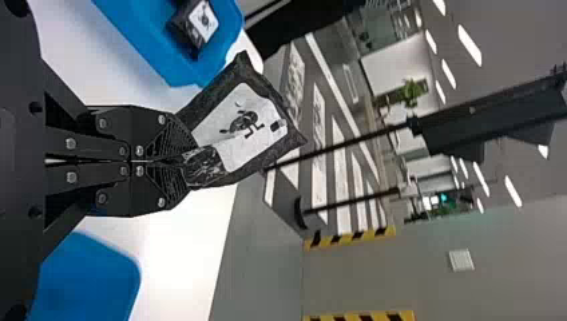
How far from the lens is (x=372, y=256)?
2198 millimetres

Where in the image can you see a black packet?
(248,126)

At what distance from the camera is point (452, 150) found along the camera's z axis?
177.4 centimetres

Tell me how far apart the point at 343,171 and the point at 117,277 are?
4.301m

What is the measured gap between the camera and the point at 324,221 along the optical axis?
3.263 metres

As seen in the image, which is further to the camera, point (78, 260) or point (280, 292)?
point (280, 292)

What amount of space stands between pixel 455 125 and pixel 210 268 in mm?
1762

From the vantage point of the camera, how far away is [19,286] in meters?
0.113

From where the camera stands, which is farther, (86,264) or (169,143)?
(86,264)

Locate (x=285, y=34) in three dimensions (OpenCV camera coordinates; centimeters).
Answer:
(-1.7, -84.7, 195.8)

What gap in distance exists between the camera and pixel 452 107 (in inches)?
69.34

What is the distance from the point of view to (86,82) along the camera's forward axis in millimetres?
374

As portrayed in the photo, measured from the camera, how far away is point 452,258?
1.917m

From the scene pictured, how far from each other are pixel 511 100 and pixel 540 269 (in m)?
0.987

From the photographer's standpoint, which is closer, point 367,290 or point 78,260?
point 78,260

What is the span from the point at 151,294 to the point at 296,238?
7.085 ft

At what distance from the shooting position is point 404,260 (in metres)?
2.063

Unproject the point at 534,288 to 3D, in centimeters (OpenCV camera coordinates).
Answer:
(138.4, 72.7, 162.2)
